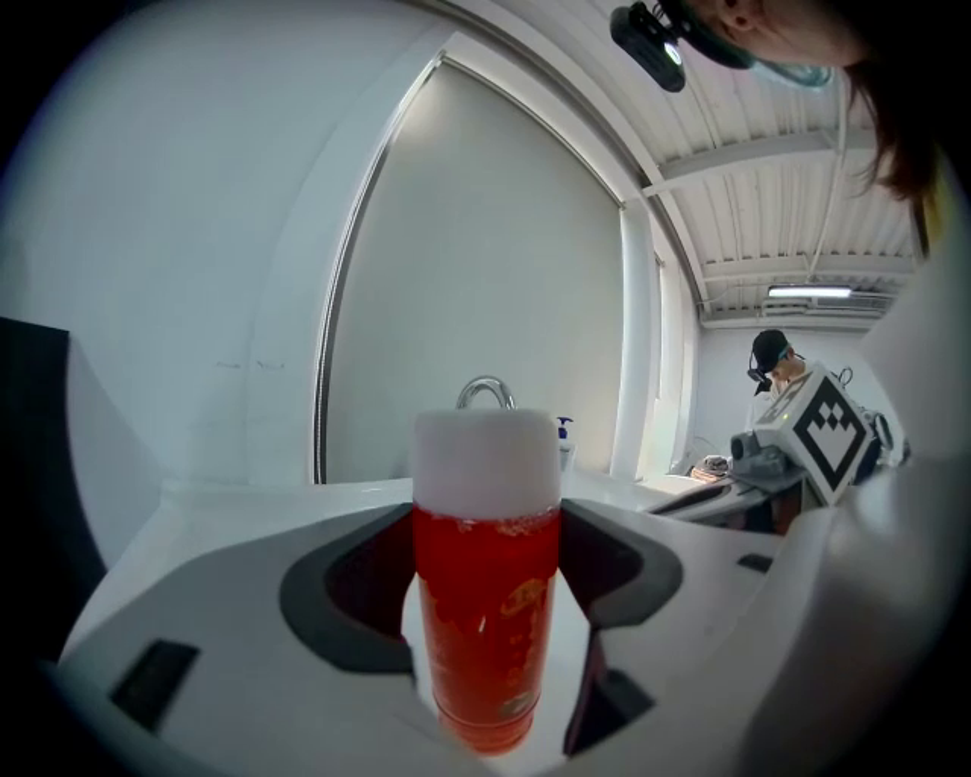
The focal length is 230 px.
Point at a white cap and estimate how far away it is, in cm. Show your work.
Pixel: (480, 465)
Edges: (486, 410), (486, 518)
Size in the image = 518 - 410 = 108 px
True size ≈ 4.1 cm
Depth = focal length × true size / size in the image = 230 × 4.1 / 108 = 8.7 cm
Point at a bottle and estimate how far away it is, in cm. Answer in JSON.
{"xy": [568, 449], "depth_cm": 56.1}
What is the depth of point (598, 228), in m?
1.138
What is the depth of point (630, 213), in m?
1.322
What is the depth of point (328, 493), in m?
0.317
